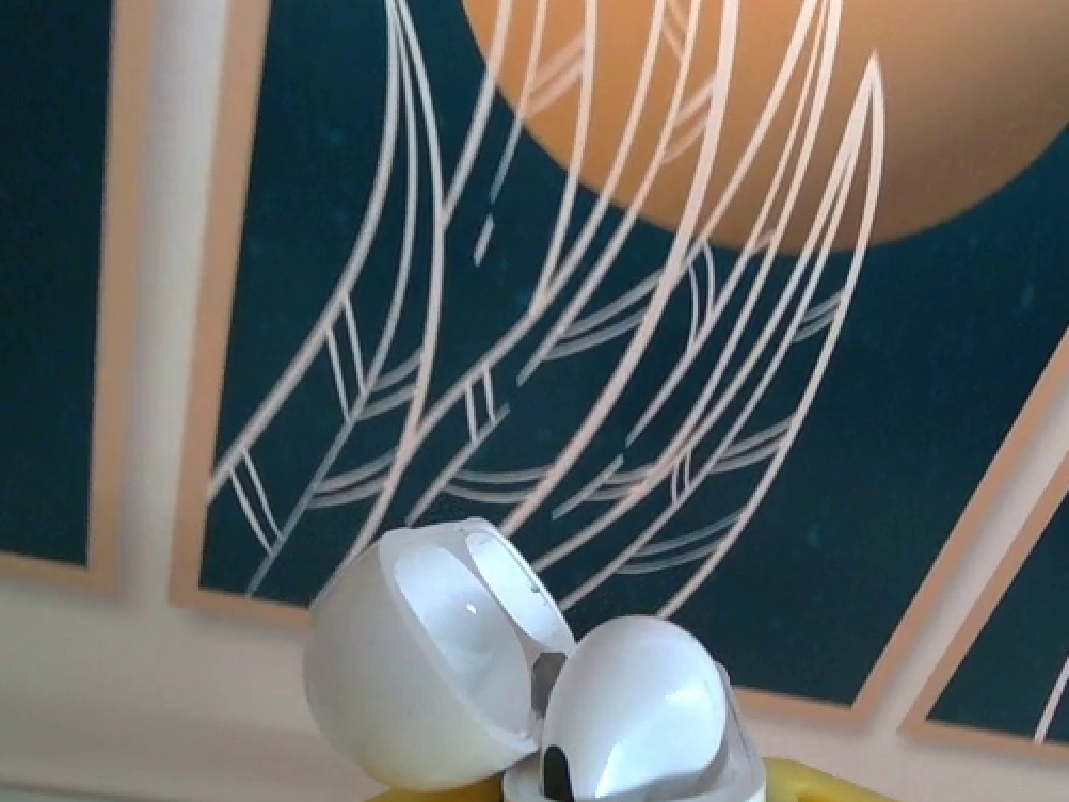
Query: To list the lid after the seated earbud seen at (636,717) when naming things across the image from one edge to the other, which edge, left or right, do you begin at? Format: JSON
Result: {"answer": "right"}
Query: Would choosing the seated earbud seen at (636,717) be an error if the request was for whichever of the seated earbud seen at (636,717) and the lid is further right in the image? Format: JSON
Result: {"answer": "no"}
